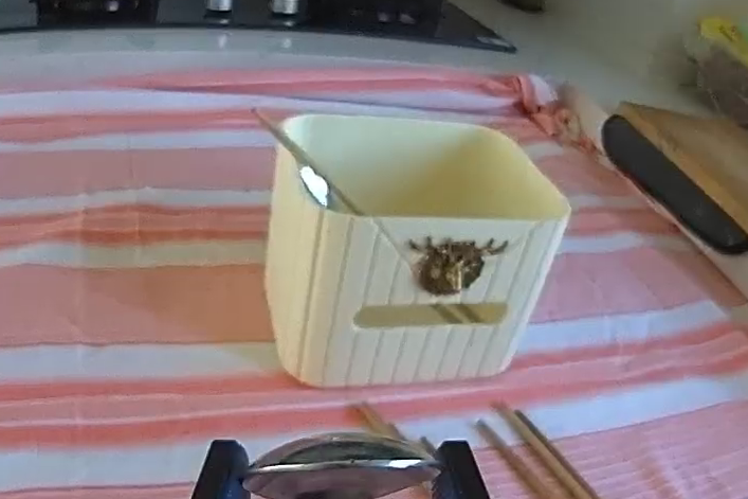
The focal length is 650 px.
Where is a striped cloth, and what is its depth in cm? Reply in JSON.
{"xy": [3, 335], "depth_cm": 38.7}
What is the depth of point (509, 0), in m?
1.21
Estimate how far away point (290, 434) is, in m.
0.37
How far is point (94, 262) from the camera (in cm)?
45.8
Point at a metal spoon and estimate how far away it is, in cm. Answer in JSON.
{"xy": [327, 474], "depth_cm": 12.1}
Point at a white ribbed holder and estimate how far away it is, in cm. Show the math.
Location: (438, 192)
Endpoints: (410, 382), (423, 119)
Size in pixels = sqrt((423 - 410)**2 + (382 - 119)**2) = 263 px
True size ~ 18.0 cm
Distance from the camera = focal length * true size / size in pixels = 650 * 18.0 / 263 = 44.5 cm
